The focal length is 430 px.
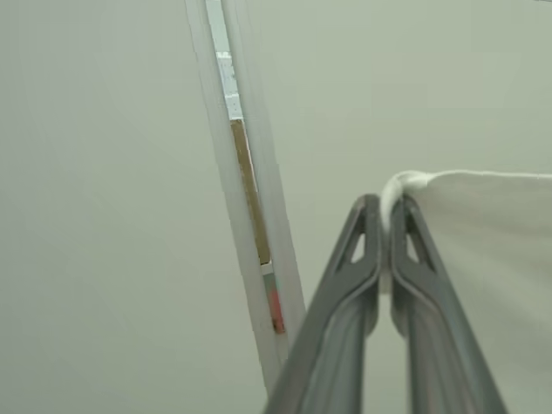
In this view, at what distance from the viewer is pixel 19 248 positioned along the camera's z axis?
0.617m

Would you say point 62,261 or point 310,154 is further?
point 310,154

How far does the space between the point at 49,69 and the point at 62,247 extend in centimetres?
23.8

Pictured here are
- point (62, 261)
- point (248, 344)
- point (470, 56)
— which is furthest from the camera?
point (470, 56)

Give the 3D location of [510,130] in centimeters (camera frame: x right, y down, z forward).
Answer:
(53.1, -17.6, 88.5)

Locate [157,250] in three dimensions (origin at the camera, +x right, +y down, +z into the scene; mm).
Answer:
(-166, 62, 667)

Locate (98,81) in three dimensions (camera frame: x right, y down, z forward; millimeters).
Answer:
(-241, -176, 643)

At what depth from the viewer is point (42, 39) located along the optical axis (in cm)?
62.3

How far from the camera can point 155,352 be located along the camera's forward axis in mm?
665

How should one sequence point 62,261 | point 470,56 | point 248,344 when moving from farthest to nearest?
point 470,56 → point 248,344 → point 62,261

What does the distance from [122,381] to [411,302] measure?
0.660 metres

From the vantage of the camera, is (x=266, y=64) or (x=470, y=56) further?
(x=470, y=56)

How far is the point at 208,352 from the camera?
688mm

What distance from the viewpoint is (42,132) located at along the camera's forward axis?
62.4 centimetres

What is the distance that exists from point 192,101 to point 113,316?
327 mm

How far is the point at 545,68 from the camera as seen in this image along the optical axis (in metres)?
0.929

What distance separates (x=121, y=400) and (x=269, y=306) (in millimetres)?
236

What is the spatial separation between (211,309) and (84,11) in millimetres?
462

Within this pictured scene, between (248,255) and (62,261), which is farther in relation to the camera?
(248,255)

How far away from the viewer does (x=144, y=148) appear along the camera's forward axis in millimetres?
662

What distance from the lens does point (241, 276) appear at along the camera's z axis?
705 mm

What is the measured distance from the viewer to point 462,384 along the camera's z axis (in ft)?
0.190

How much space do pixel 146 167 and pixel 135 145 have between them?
34mm
